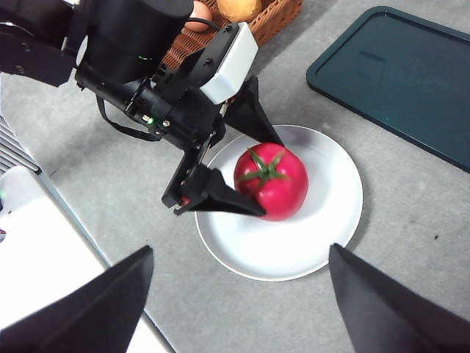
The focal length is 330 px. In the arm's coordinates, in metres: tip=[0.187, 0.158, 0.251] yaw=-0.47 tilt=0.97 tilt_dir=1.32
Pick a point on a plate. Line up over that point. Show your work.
Plate: pixel (323, 221)
Going straight down, the gripper lands at: (313, 334)
Offset right in the image ≈ 0.024 m
Offset up in the image ≈ 0.105 m
Image right, in the arm's axes = (cos(yaw), sin(yaw)) = (cos(-0.47), sin(-0.47)) = (0.892, -0.453)
Image up, in the arm's axes = (-sin(yaw), cos(yaw)) = (0.453, 0.892)
Move = offset right × image right + offset up × image up = 0.024 × (0.892, -0.453) + 0.105 × (0.453, 0.892) = (0.069, 0.083) m
Goal = tip + move = (0.187, 0.158) + (0.069, 0.083) = (0.256, 0.241) m
Distance to move = √(0.069² + 0.083²) = 0.108 m
Lined up to begin with (within 0.02 m)? 0.108 ≥ 0.02, so no
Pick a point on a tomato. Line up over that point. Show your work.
Tomato: pixel (272, 180)
Going straight down, the gripper lands at: (313, 334)
Offset right in the image ≈ -0.015 m
Offset up in the image ≈ 0.119 m
Image right, in the arm's axes = (cos(yaw), sin(yaw)) = (cos(-0.47), sin(-0.47)) = (0.892, -0.453)
Image up, in the arm's axes = (-sin(yaw), cos(yaw)) = (0.453, 0.892)
Move = offset right × image right + offset up × image up = -0.015 × (0.892, -0.453) + 0.119 × (0.453, 0.892) = (0.041, 0.113) m
Goal = tip + move = (0.187, 0.158) + (0.041, 0.113) = (0.228, 0.271) m
Distance to move = √(0.041² + 0.113²) = 0.120 m
Lined up to begin with (within 0.02 m)? 0.120 ≥ 0.02, so no
